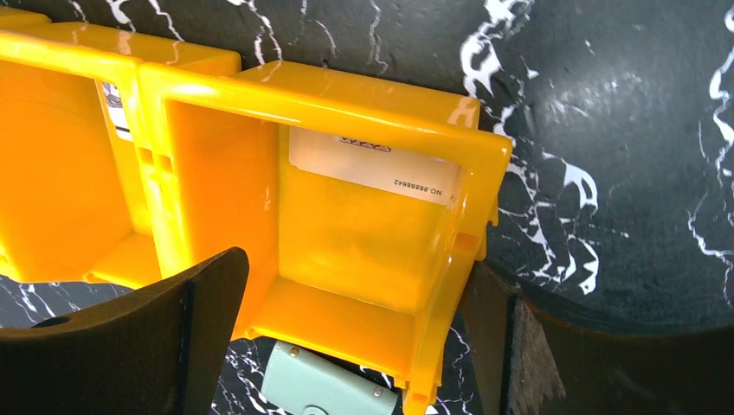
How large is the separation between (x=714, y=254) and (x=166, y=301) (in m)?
0.23

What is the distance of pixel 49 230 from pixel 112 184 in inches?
1.71

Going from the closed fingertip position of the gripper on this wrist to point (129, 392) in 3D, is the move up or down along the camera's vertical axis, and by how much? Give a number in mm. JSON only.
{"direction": "down", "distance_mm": 20}

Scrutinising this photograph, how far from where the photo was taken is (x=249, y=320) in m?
0.22

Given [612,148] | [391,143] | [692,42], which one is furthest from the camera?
[612,148]

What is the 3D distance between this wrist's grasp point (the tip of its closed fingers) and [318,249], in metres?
0.09

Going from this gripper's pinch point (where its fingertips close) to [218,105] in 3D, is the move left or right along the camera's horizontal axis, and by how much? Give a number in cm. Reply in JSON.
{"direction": "left", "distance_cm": 4.2}

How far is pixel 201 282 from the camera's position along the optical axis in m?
0.11

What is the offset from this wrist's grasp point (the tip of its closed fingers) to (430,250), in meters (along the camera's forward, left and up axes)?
(0.061, -0.043, -0.004)

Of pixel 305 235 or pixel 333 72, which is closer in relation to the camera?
pixel 333 72

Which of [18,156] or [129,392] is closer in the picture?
[129,392]

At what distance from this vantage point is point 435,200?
0.630 ft

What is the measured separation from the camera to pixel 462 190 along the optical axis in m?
0.12

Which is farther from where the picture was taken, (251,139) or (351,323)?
(351,323)

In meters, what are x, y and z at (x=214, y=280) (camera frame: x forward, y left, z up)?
(0.118, 0.049, -0.022)

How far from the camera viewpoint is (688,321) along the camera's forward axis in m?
0.20

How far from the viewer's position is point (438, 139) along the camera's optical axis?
0.363ft

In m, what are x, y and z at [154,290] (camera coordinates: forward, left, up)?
(0.098, 0.056, -0.021)

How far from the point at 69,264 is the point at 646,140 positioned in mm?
319

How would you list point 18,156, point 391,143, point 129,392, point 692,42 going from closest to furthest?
point 129,392 → point 391,143 → point 692,42 → point 18,156

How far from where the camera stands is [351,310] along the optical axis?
239mm

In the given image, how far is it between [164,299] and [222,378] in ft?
1.05

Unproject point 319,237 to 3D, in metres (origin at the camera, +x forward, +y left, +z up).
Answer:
(0.230, 0.029, -0.016)

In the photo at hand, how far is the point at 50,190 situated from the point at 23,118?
4.2 centimetres

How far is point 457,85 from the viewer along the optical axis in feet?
0.56

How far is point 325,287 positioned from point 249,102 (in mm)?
154

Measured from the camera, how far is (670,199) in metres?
0.17
